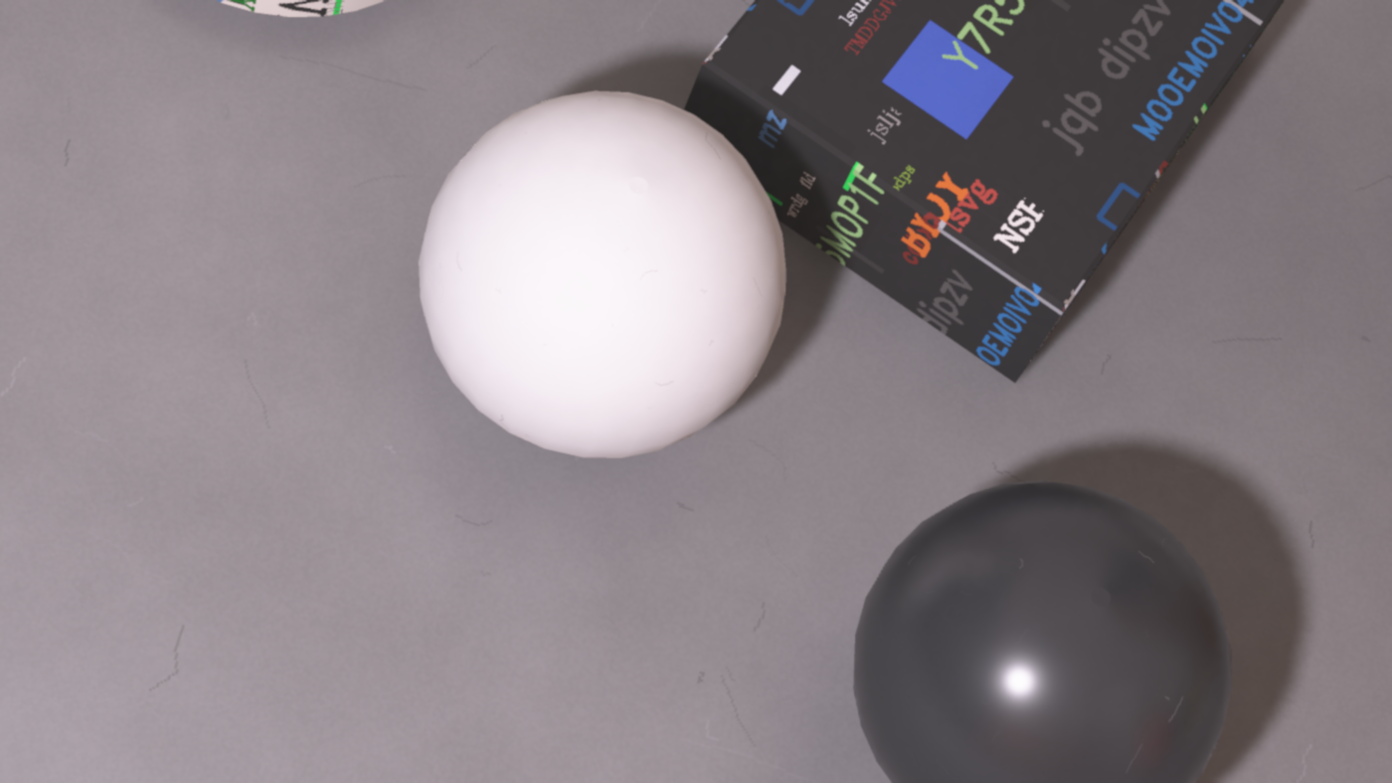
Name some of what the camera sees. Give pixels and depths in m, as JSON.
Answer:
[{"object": "ball", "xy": [1042, 646], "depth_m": 0.473}]

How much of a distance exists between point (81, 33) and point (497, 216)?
0.10 m

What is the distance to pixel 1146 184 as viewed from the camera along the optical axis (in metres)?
0.55

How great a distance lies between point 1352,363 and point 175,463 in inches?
7.95

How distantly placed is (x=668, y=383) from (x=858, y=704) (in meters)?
0.06

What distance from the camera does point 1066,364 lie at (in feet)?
1.83

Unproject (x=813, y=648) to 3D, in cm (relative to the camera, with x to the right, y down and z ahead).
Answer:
(1.9, 4.1, 52.6)

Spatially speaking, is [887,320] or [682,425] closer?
[682,425]

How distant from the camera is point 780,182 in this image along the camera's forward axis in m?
0.55

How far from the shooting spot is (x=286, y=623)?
1.670 ft

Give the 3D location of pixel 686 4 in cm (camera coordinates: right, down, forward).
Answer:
(-0.2, -6.7, 57.5)

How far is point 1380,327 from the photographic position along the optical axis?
1.888 ft

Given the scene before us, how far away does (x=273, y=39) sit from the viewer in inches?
21.82

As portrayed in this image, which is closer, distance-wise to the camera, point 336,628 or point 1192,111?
point 336,628

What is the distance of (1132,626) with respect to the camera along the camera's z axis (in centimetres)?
47.6

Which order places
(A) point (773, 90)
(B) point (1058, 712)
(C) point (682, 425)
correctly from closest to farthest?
(B) point (1058, 712), (C) point (682, 425), (A) point (773, 90)

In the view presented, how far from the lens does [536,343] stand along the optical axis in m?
0.49

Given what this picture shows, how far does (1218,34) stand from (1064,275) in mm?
58
